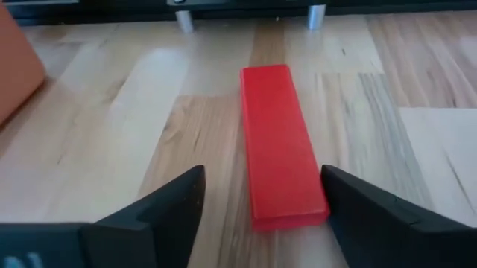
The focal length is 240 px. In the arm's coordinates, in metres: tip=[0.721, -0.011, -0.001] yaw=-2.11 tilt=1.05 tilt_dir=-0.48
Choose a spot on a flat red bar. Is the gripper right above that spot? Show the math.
Flat red bar: at (282, 152)
Where the gripper would land: (264, 176)
Offset right in the image ≈ 0.009 m
Offset up in the image ≈ 0.007 m
Image right, in the arm's axes = (cos(yaw), sin(yaw)) = (cos(-2.11), sin(-2.11)) = (-0.513, -0.858)
Image up, in the arm's axes = (-sin(yaw), cos(yaw)) = (0.858, -0.513)
Move = offset right * image right + offset up * image up = 0.009 * (-0.513, -0.858) + 0.007 * (0.858, -0.513) = (0.001, -0.011) m
Goal = tip + move = (0.721, -0.011) + (0.001, -0.011) = (0.722, -0.022) m
Length of the move = sqrt(0.001^2 + (-0.011)^2) = 0.011 m
Lined up (within 0.02 m)? 0.011 < 0.02, so yes
